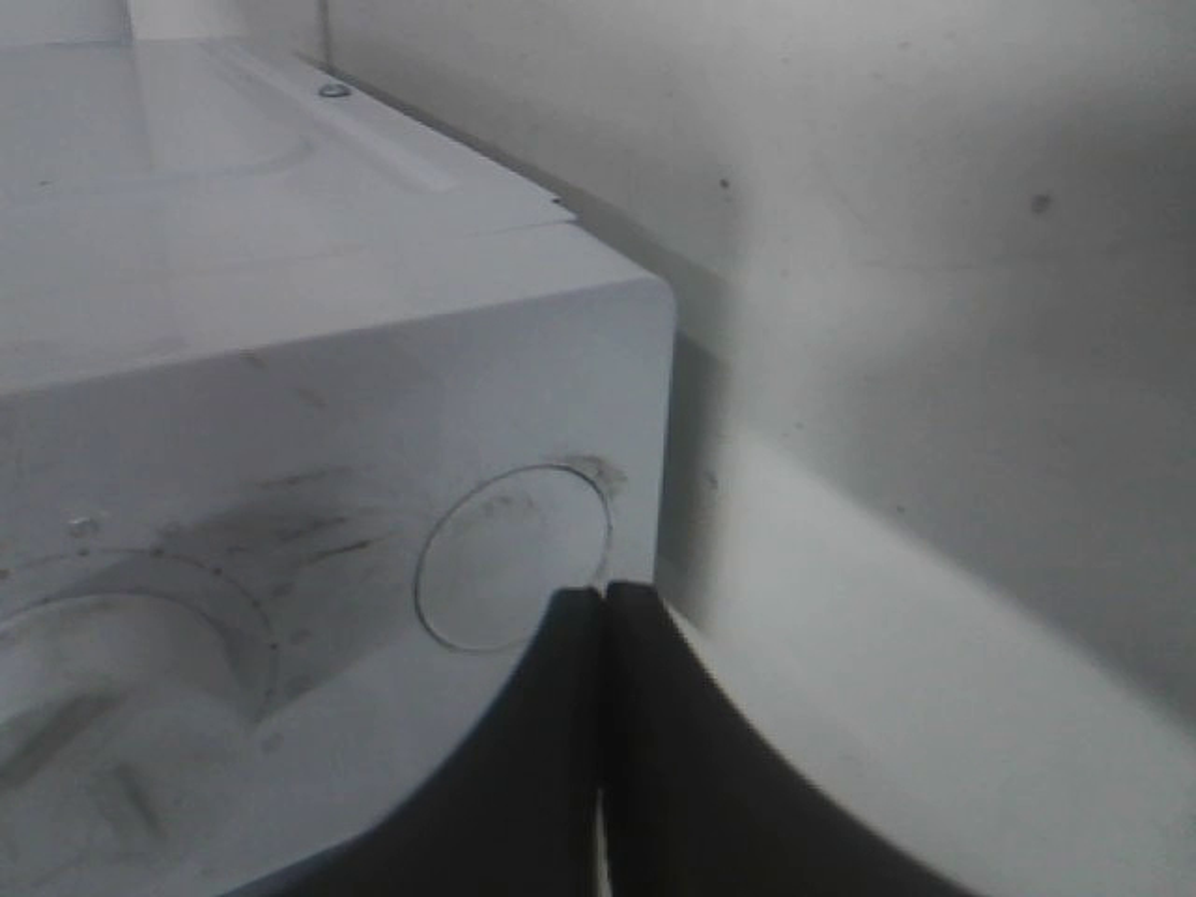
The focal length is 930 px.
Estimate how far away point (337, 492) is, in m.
0.130
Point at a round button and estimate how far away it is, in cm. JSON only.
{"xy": [514, 557], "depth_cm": 15.2}
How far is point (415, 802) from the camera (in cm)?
7.2
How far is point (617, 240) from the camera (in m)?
0.193
